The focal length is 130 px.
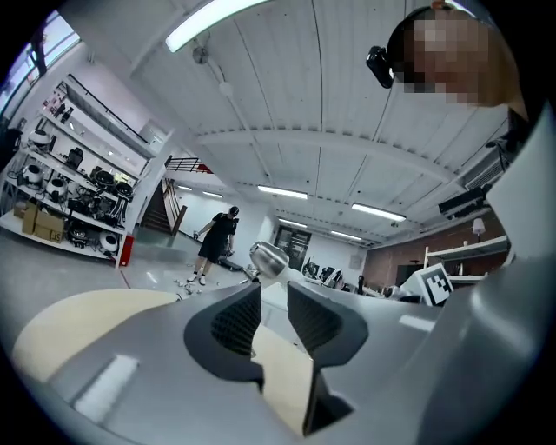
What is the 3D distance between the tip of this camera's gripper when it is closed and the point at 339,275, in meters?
4.32

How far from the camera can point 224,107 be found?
1.61m

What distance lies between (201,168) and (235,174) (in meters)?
2.91

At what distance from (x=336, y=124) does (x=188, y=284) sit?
11.377ft

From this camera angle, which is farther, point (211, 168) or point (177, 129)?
point (211, 168)

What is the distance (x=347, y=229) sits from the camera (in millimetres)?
4507

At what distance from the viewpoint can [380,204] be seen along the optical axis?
8.606ft

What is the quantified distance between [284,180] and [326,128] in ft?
6.05

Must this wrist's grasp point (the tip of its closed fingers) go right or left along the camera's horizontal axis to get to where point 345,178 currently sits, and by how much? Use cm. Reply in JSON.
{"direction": "right", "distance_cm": 142.6}

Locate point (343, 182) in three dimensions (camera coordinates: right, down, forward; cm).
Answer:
(147.6, -77.8, 251.1)

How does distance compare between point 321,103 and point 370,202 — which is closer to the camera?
point 321,103

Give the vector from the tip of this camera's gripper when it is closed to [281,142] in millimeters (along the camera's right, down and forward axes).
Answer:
(116, -1236, 1701)

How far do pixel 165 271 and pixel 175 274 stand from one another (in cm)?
22.0

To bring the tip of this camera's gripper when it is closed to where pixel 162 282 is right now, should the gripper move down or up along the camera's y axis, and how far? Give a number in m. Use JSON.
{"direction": "down", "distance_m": 0.998}

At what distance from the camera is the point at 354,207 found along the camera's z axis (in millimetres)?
2513

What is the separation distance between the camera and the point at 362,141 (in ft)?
4.61

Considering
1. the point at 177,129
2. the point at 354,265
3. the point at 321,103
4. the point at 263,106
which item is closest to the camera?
the point at 321,103

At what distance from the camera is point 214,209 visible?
5.10 meters

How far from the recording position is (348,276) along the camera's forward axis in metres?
4.35

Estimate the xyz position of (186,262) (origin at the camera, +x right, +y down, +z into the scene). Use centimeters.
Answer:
(-249.5, 121.5, 322.7)

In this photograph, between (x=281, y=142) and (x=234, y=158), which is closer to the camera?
(x=281, y=142)

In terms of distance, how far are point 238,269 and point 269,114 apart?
4.65 m

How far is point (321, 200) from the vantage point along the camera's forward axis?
3.52 m

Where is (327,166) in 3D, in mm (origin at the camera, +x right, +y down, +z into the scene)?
(1003, -1004, 2254)

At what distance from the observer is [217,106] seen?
5.272 ft

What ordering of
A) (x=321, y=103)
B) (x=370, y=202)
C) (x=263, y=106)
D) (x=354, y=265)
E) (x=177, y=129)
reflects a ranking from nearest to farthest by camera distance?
(x=321, y=103) → (x=263, y=106) → (x=177, y=129) → (x=370, y=202) → (x=354, y=265)

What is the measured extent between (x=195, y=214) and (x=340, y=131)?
591.7 centimetres
